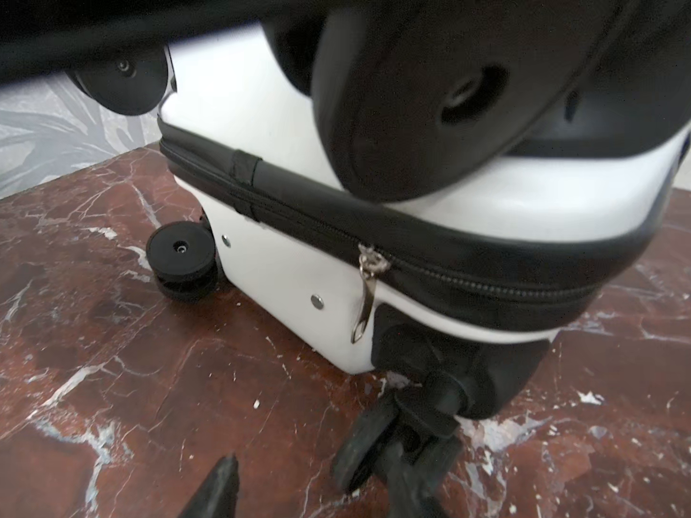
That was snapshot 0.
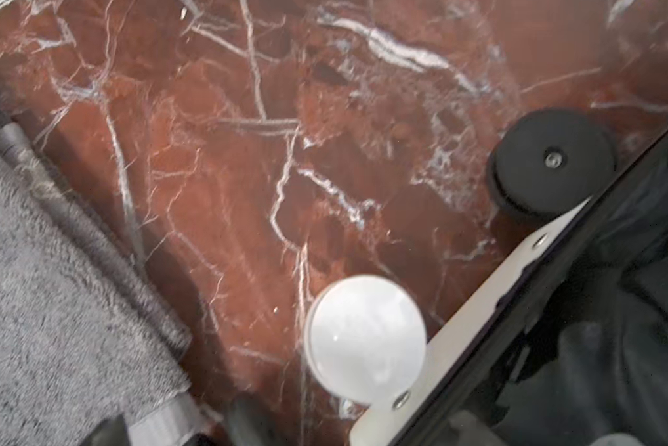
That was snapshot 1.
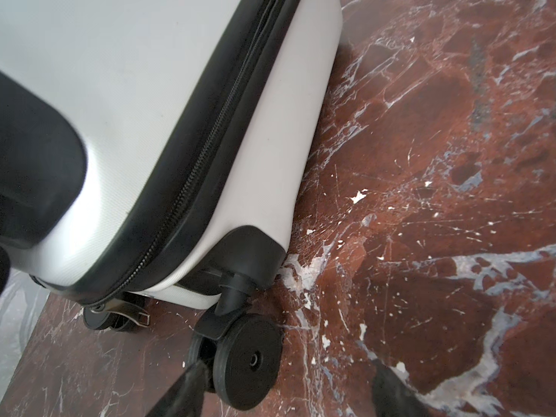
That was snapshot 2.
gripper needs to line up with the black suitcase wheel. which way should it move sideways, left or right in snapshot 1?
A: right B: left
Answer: A
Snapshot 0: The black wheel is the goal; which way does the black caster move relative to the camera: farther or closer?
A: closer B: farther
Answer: A
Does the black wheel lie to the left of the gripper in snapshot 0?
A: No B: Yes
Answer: A
